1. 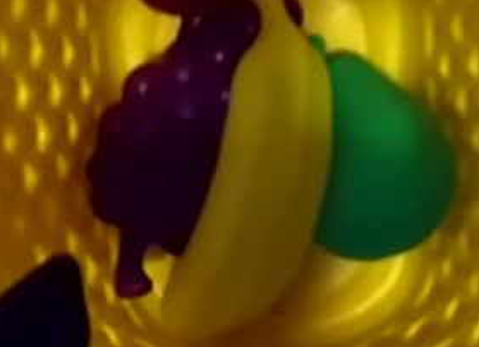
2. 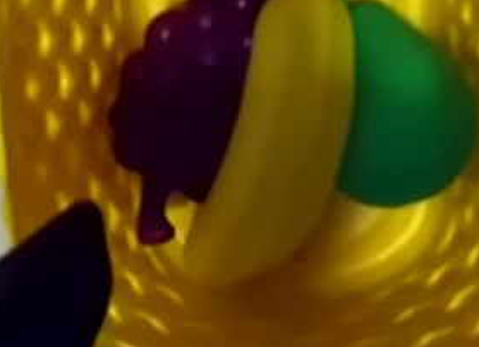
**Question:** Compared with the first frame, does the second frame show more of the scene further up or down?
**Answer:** Down.

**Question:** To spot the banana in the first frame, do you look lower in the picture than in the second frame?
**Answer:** Yes.

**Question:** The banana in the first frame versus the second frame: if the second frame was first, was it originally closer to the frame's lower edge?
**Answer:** No.

